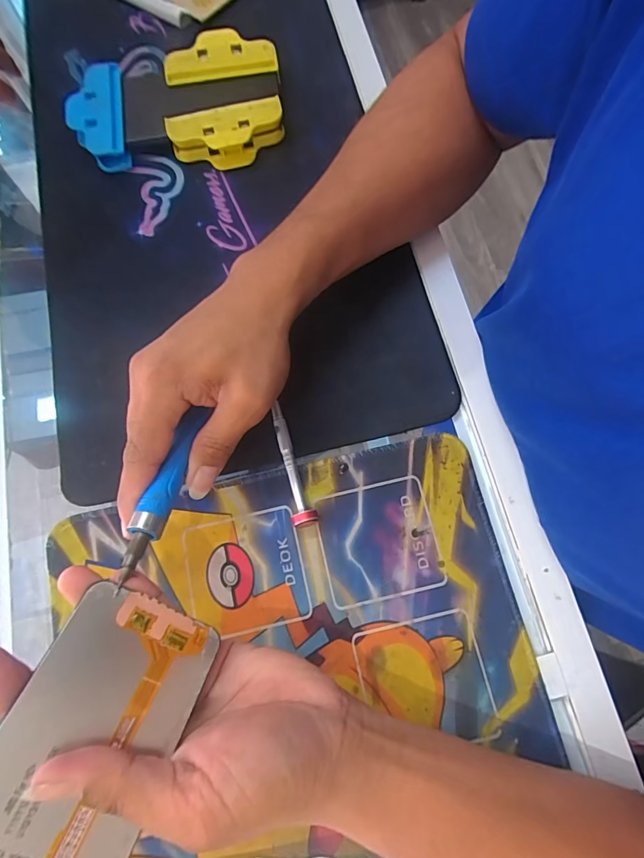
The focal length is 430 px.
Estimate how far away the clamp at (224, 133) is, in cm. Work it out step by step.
Endpoints: (172, 149), (283, 126)
Actual size ≈ 9.9 cm
Size in the image = √((283 − 172)² + (149 − 126)²) = 113 px
Distance = focal length × actual size ÷ size in the image = 430 × 9.9 ÷ 113 = 37.7 cm
